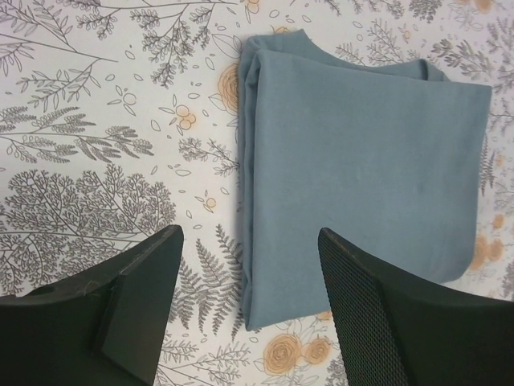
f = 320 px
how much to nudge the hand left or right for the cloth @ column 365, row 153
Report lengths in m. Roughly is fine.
Right: 0.10 meters.
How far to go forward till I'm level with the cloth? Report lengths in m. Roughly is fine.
Roughly 0.13 meters.
